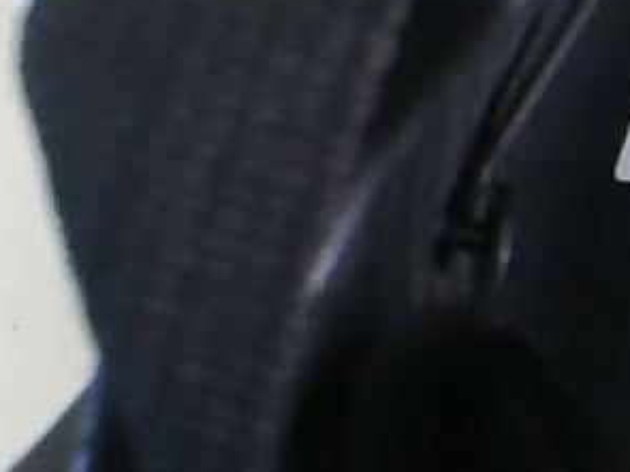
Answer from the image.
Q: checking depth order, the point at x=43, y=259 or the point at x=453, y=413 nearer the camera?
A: The point at x=453, y=413
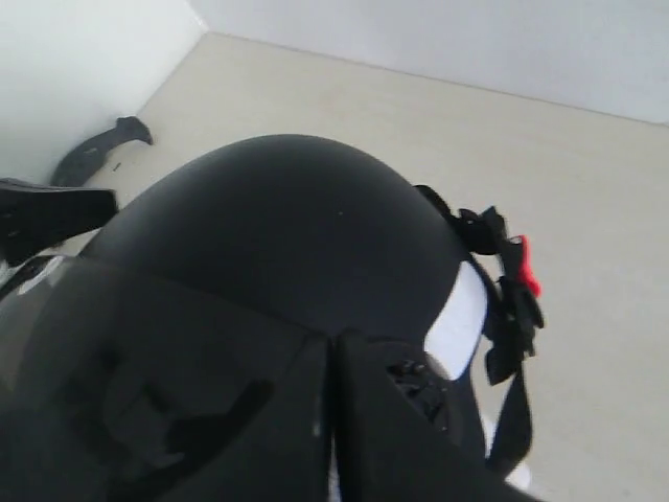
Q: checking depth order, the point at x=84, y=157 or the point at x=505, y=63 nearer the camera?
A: The point at x=505, y=63
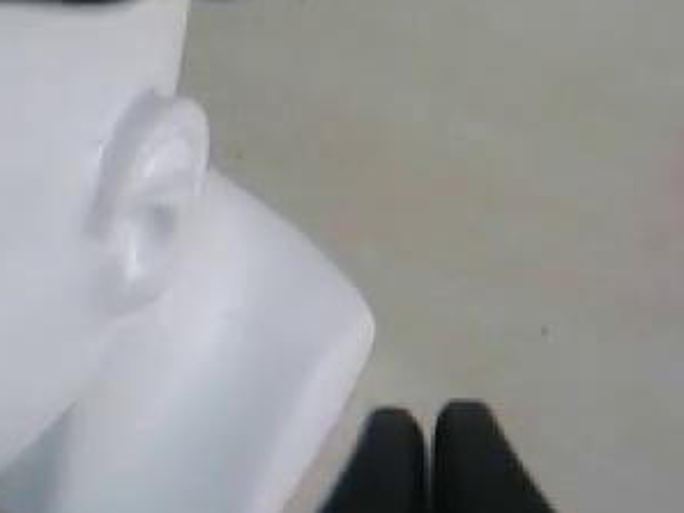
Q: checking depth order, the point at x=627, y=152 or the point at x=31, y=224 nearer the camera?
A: The point at x=31, y=224
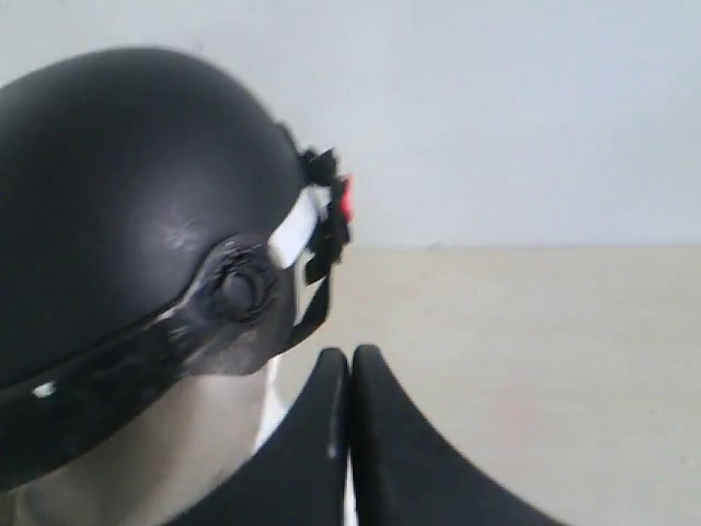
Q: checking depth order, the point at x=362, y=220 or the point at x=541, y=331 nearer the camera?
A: The point at x=541, y=331
